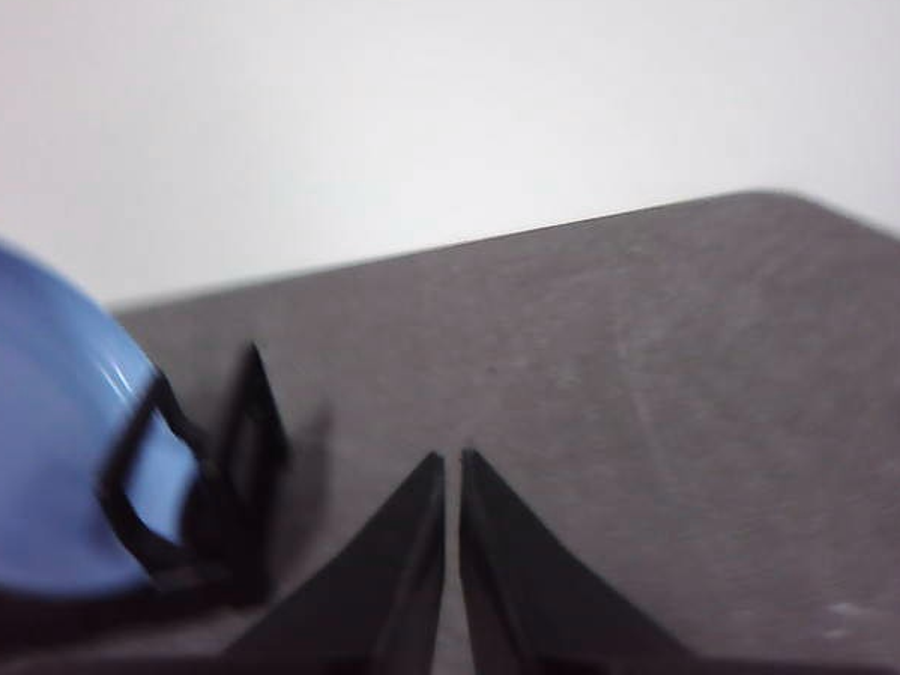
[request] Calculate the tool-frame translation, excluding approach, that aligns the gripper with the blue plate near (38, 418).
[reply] left: 21.3 centimetres, down: 10.7 centimetres
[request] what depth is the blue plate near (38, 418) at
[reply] 35.2 centimetres
